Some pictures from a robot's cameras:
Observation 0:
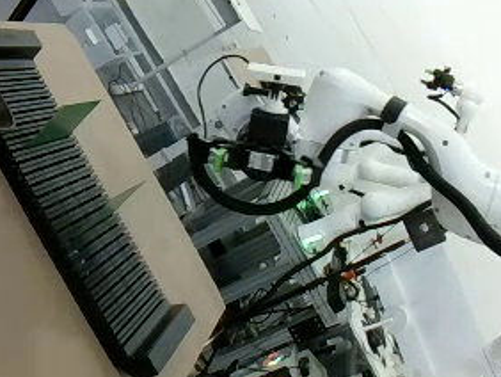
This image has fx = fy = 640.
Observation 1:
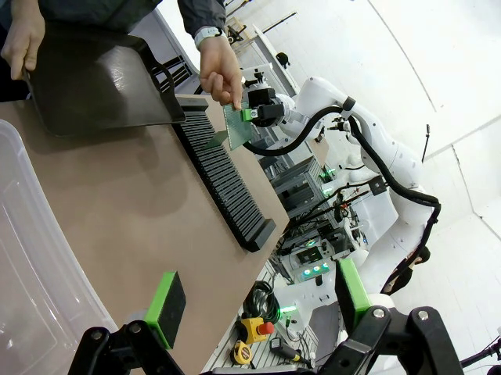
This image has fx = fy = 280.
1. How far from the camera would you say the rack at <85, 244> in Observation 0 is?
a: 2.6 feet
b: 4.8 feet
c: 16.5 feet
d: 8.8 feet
a
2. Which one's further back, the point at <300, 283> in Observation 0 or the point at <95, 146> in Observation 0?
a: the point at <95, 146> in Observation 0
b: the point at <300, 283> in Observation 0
b
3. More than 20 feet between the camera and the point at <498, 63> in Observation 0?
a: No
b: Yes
a
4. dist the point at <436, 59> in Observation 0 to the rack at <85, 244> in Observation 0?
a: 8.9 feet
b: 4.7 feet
a
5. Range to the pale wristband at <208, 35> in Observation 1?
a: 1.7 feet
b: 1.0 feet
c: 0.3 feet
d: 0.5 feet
a
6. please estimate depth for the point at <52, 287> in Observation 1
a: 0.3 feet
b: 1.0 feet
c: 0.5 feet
b
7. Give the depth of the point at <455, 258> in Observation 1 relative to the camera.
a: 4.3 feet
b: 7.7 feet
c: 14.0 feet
b
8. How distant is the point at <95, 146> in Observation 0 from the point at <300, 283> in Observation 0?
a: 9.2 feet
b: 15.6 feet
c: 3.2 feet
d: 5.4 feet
d
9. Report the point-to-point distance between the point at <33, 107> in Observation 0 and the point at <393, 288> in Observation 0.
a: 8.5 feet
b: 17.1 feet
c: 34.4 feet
a
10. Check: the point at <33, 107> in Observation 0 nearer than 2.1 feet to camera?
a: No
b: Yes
a
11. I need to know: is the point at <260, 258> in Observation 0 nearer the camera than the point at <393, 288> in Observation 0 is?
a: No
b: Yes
b
